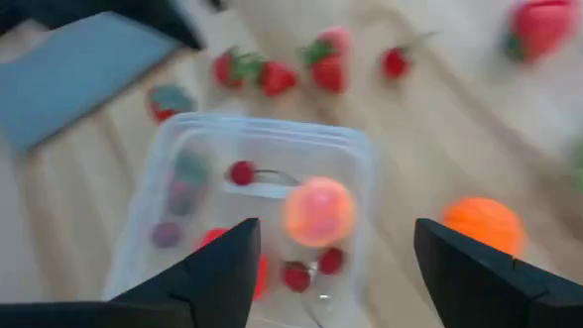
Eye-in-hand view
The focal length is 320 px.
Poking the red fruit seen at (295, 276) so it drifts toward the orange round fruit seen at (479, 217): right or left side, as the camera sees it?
Left
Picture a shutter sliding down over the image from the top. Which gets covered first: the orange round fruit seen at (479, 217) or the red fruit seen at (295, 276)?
The orange round fruit
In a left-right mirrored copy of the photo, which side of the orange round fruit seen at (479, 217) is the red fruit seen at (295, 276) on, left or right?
Right
